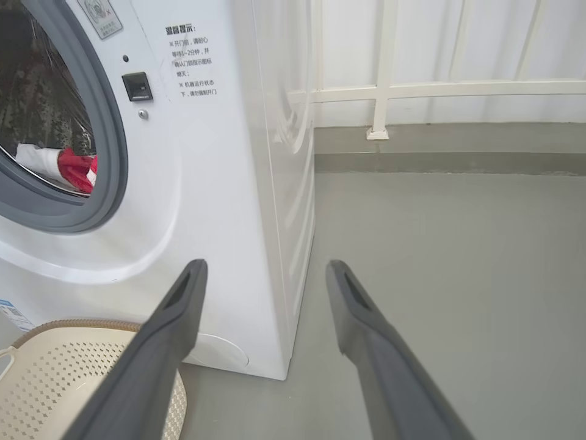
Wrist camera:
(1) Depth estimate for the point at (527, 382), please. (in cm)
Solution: Around 45.2 centimeters.
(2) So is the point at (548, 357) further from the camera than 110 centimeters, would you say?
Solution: No
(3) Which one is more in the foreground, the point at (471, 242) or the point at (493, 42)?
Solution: Going with the point at (471, 242).
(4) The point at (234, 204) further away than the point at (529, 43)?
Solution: No
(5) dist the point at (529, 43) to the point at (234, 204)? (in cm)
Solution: It's about 100.4 centimeters.
